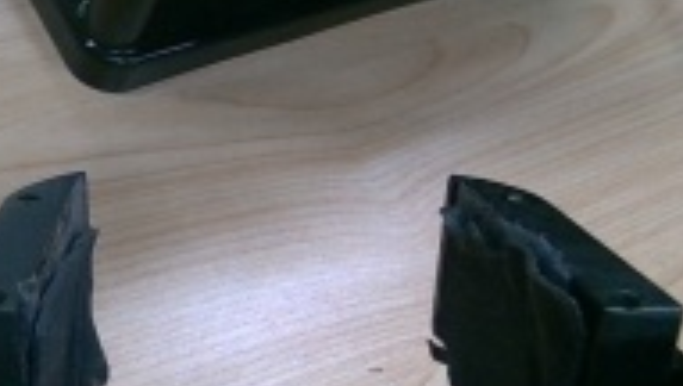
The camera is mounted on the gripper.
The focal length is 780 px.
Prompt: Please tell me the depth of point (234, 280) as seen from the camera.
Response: 19.5 centimeters or so.

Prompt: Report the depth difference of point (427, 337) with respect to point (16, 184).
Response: The gap is 3.5 centimeters.

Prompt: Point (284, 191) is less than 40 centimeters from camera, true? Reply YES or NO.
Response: YES

